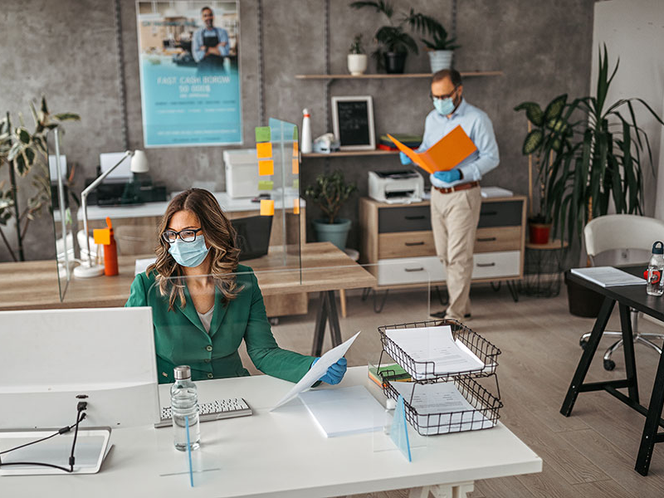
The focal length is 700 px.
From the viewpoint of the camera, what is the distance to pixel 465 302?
4665 millimetres

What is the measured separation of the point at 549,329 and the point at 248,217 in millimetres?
2328

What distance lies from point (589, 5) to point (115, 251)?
13.6 ft

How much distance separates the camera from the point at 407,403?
1.82 metres

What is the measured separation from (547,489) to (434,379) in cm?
122

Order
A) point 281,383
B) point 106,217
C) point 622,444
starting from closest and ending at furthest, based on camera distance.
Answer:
point 281,383, point 622,444, point 106,217

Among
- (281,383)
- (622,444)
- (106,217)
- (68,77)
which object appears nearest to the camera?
(281,383)

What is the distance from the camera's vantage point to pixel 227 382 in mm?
2043

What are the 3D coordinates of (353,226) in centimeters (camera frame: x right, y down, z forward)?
(16, -17, 537)

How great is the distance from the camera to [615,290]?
119 inches

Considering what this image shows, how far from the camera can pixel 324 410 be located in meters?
1.85

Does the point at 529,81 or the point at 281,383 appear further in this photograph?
the point at 529,81

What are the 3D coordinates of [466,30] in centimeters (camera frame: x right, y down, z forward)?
(100, -162, 523)

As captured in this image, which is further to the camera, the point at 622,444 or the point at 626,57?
the point at 626,57

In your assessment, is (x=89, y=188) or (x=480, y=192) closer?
(x=89, y=188)

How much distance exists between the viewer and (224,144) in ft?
16.4

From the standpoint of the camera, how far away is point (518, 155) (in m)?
5.52

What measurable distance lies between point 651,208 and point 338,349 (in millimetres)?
3782

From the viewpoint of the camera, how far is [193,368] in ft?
6.56

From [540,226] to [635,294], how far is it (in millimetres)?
2302

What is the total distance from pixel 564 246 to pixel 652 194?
0.83 metres

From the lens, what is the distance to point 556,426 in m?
3.24

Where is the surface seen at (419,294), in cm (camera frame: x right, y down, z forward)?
(26, 14, 212)
